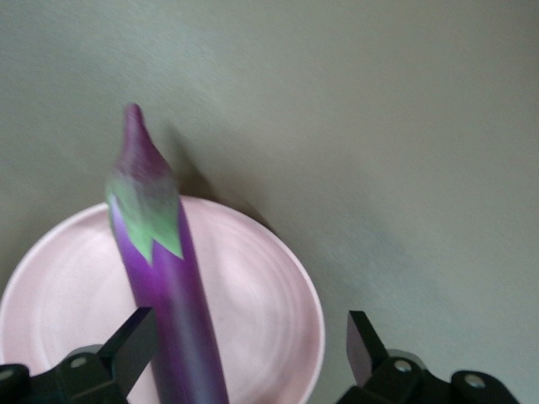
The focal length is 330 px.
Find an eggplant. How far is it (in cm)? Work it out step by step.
Location: (168, 295)
Opposite edges: (125, 269), (193, 250)
Apparent span = sqrt((193 - 125)^2 + (269 - 250)^2) = 71 px
Real span ≈ 3.4 cm
Distance from the camera = focal length * real span / apparent span = 330 * 3.4 / 71 = 15.8 cm
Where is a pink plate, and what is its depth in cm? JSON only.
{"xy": [262, 295], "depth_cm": 22.3}
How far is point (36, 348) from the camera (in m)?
0.204
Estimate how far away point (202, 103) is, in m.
0.200
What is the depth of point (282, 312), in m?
0.225
